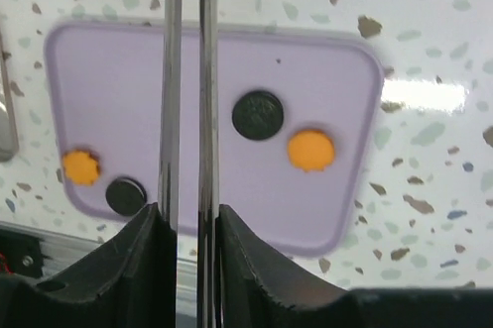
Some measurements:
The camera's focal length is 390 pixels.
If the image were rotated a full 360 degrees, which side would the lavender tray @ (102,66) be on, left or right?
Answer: left
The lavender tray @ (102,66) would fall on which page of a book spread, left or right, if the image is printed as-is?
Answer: left
